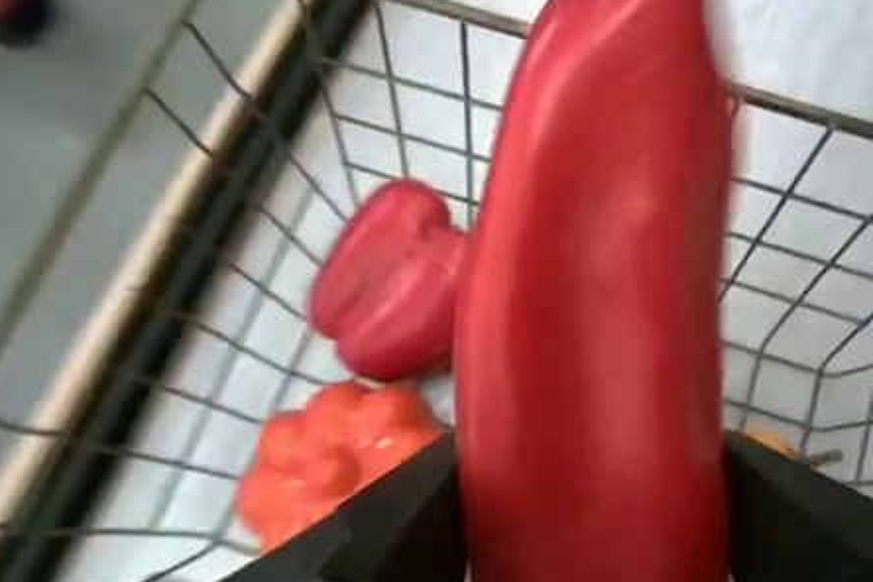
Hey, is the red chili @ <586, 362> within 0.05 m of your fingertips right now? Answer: yes
